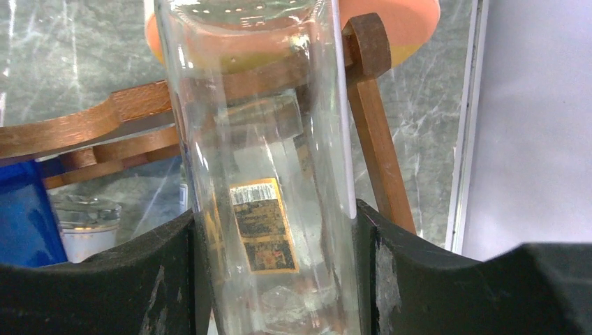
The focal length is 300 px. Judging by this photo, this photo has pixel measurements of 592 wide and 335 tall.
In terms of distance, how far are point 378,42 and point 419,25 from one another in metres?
0.096

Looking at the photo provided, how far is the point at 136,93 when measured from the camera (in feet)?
0.459

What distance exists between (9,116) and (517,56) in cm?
66.6

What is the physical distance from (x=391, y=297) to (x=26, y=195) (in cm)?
24.6

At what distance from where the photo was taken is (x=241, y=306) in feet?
0.370

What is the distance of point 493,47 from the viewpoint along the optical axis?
46.2 cm

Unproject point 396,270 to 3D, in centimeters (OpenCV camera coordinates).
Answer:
(2.4, 2.6, 7.6)

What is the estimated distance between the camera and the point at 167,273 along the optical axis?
3.23 inches

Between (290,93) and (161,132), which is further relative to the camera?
(161,132)

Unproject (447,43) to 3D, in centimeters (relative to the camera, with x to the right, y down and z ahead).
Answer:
(21.3, -17.9, 43.8)

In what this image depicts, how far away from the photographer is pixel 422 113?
1.424 feet

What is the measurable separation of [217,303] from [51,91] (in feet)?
1.330

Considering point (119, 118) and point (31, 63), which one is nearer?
point (119, 118)

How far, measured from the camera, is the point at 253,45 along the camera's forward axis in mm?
110

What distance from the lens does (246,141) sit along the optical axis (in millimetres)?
110

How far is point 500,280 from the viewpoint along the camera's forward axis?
0.041 m

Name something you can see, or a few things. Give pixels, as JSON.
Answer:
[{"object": "clear wine bottle", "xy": [269, 209]}]

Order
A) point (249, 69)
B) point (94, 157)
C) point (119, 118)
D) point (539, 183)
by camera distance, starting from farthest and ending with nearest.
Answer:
point (539, 183) → point (94, 157) → point (119, 118) → point (249, 69)
